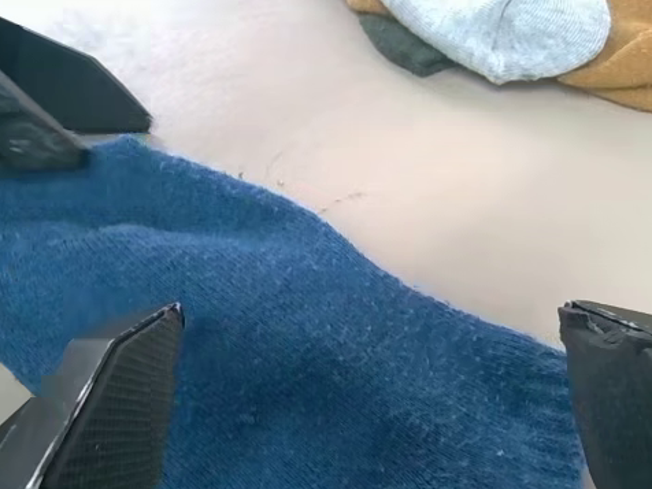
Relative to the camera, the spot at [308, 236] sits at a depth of 137 mm.
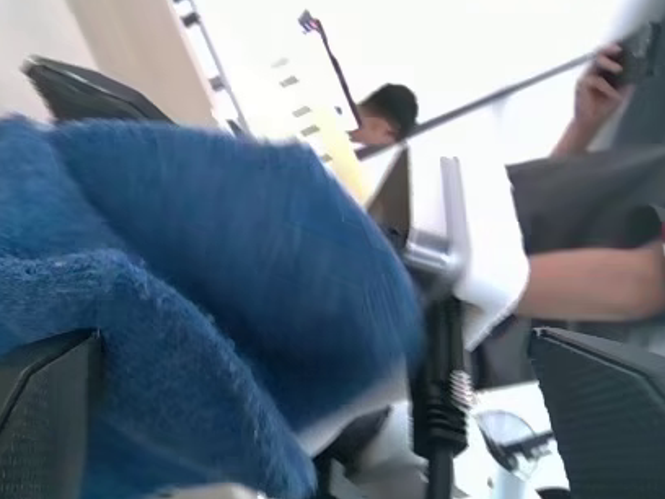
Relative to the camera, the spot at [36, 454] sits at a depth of 69 mm.
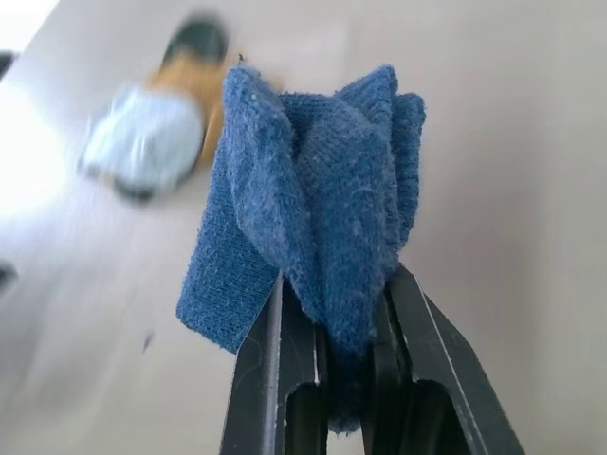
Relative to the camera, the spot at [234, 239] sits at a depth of 102 mm.
